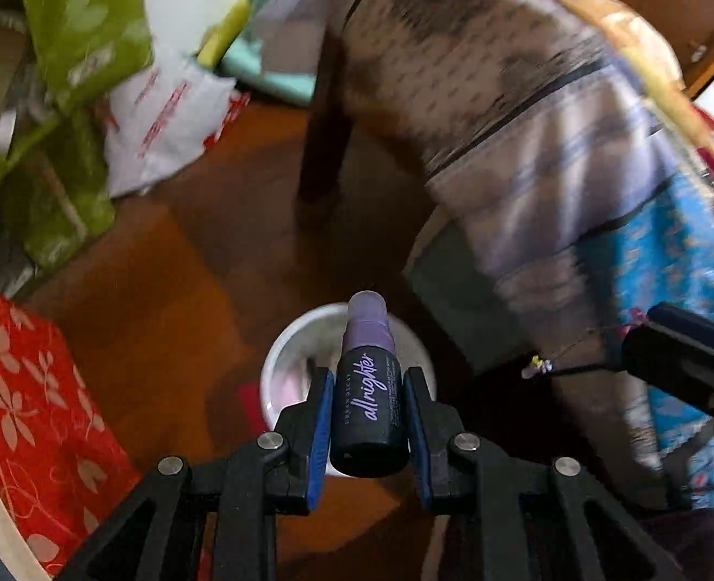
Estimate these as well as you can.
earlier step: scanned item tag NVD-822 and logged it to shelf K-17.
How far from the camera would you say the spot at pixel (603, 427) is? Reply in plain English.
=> Approximately 244 mm.
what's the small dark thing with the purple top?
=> it's a small bottle of all nighter setting spray.
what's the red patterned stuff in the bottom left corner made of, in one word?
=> fabric
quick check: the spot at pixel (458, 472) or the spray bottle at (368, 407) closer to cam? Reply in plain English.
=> That would be the spot at pixel (458, 472).
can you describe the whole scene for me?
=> a black gripper is holding a small dark bottle with a purple cap above a round white container on a reddish-brown floor. there are green and white bags in the upper left and red floral fabric in the lower left. patterned cloths in greyish and blue tones hang down on the right.
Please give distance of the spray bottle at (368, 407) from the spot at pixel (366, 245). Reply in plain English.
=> Roughly 547 mm.
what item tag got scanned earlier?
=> it was NVD-822
